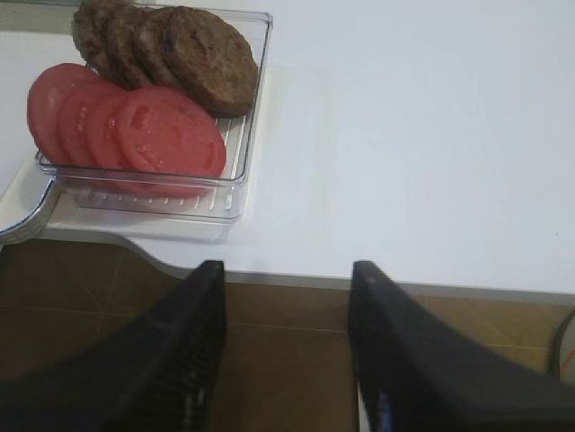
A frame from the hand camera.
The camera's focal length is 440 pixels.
Input: how far the red tomato slice at (58, 80) from gripper fingers
Answer in a sentence.
Output: The separation between the fingertips and the red tomato slice at (58, 80) measures 9.9 inches.
